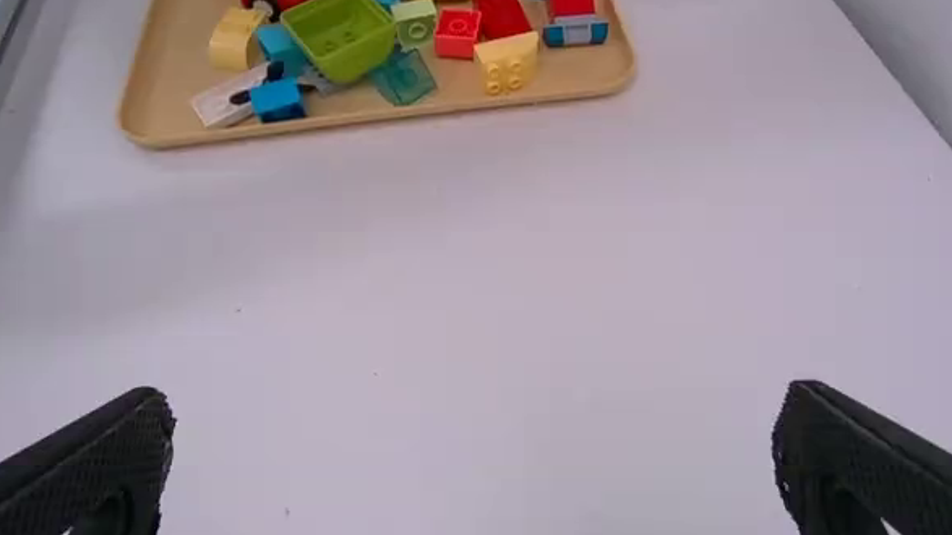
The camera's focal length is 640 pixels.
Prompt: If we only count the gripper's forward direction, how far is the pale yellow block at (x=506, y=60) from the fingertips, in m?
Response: about 0.368 meters

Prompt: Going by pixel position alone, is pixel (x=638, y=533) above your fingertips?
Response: no

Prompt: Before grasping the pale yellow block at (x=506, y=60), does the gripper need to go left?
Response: no

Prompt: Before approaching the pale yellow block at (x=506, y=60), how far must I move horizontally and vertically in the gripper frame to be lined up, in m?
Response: right: 0.020 meters / down: 0.042 meters

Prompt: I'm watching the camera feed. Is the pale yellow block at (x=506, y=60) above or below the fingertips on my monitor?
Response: above

